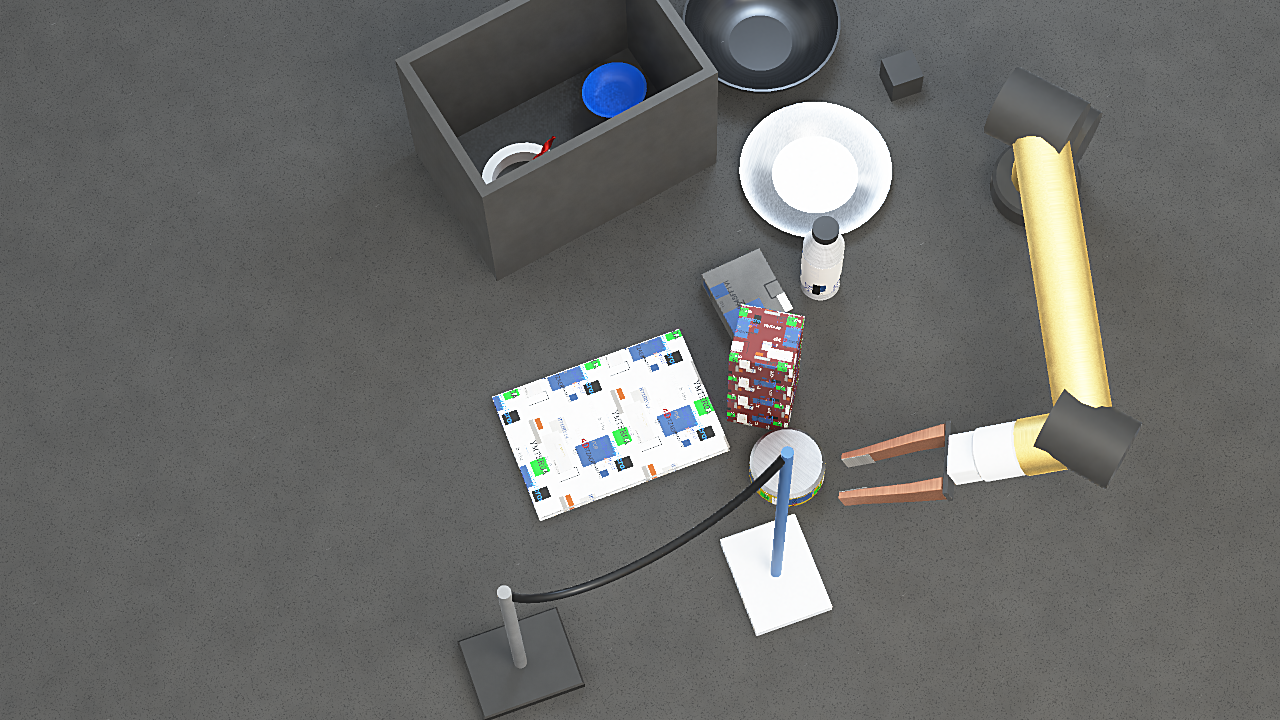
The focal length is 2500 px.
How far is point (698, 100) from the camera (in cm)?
280.6
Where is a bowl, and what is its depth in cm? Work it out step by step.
Pixel: (613, 89)
Opposite edges: (584, 102), (641, 74)
Span in the image = √((641 − 584)² + (102 − 74)²) = 64 px
Actual span ≈ 7.6 cm
Depth = focal length × actual span / span in the image = 2500 × 7.6 / 64 = 296.9 cm
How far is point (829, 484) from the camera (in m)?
2.82
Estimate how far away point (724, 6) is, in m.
3.04
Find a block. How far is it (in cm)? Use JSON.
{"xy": [901, 75], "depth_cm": 297.2}
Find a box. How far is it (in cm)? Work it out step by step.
Pixel: (764, 367)
Opposite edges: (729, 361), (798, 375)
Span in the image = √((798 − 729)² + (375 − 361)²) = 70 px
Actual span ≈ 7.5 cm
Depth = focal length × actual span / span in the image = 2500 × 7.5 / 70 = 267.9 cm
